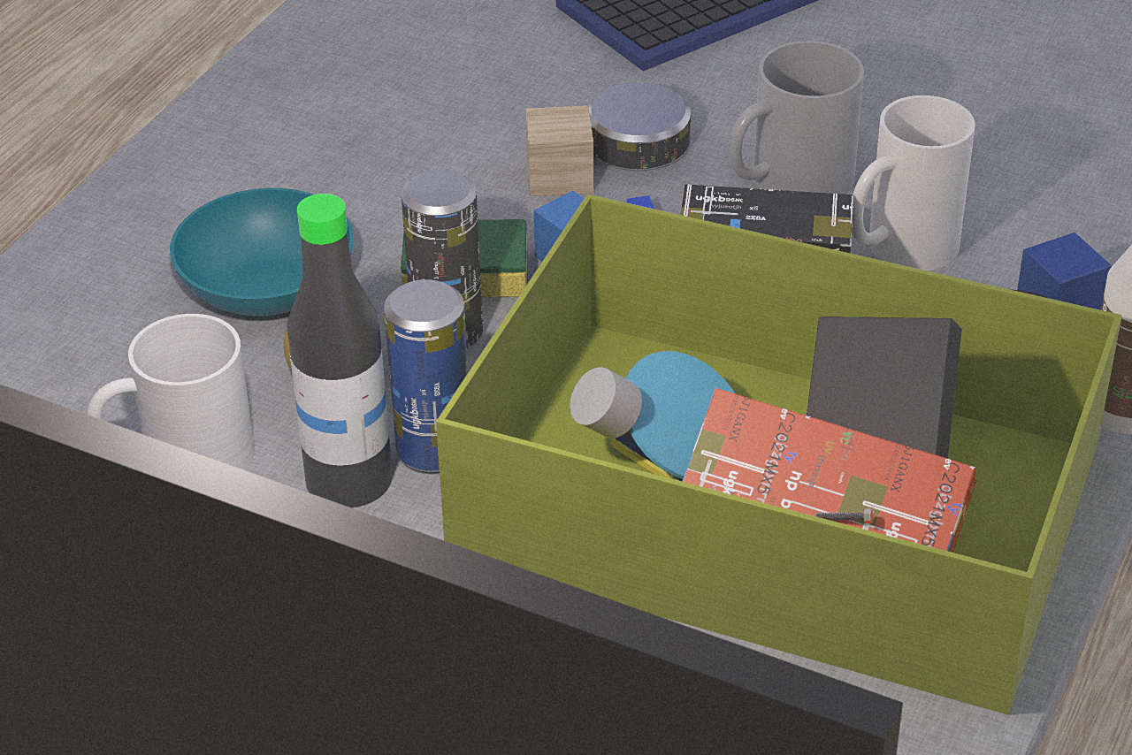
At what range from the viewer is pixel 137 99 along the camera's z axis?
3037 millimetres

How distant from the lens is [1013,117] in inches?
73.99

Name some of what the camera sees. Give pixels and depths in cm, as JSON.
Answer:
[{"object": "block", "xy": [560, 150], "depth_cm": 177.6}, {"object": "can", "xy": [424, 364], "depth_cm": 149.0}]

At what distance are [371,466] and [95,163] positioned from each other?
1.52m

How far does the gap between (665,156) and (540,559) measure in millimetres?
474

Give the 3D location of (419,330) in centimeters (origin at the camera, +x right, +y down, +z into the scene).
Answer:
(-9.6, -3.1, 147.2)

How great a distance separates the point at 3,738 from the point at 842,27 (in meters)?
1.10

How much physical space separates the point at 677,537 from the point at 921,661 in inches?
6.59

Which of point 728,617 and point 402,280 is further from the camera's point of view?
point 402,280

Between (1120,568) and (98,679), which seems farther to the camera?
(1120,568)

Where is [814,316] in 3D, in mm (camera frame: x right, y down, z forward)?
(175, -43, 1587)

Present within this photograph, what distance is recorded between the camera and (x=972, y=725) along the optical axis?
4.531 feet

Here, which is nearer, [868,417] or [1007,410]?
[868,417]

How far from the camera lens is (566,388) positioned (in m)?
1.62

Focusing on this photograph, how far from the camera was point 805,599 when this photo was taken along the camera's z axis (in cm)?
139.2

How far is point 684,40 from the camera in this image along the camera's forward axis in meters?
1.95

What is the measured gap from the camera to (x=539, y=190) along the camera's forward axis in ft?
5.90

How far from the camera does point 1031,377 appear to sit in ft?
5.08
